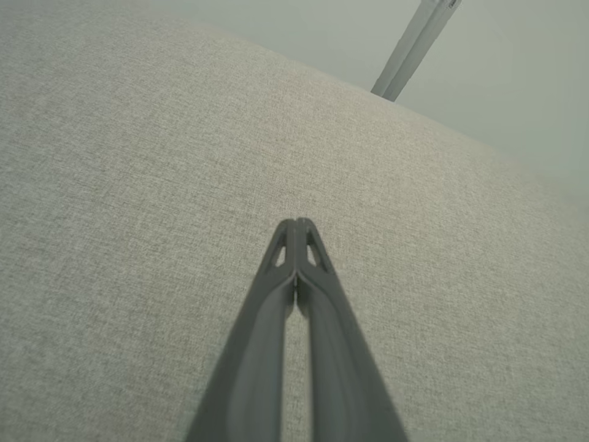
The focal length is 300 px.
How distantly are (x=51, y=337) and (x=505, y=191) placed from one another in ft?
1.255

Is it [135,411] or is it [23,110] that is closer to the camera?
[135,411]

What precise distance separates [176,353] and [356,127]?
9.44 inches

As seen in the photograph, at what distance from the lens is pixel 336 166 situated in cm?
23.3

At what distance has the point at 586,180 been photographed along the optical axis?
2.785ft

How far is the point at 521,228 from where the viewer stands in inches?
10.82

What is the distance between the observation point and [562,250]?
0.283m

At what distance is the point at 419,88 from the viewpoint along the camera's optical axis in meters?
0.687

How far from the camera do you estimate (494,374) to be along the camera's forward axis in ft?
0.571

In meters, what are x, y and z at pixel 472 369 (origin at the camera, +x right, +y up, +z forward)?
(0.100, -0.084, 0.171)

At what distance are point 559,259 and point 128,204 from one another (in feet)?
1.141

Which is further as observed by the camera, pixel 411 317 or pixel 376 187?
pixel 376 187

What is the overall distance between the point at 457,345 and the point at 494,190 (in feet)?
0.644

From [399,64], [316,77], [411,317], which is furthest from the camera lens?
[399,64]

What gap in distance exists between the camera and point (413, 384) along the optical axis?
15.5 centimetres

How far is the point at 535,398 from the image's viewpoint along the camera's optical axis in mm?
175

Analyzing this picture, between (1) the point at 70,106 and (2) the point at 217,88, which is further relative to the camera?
(2) the point at 217,88

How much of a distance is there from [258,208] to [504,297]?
0.181 m

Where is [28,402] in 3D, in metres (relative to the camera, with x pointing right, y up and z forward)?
(-0.095, -0.065, 0.101)

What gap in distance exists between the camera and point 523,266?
0.241 m

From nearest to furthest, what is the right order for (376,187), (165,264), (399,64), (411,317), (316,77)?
(165,264), (411,317), (376,187), (316,77), (399,64)

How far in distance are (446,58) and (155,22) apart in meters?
0.596

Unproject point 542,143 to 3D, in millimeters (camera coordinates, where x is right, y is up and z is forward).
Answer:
(642, 201, 769)
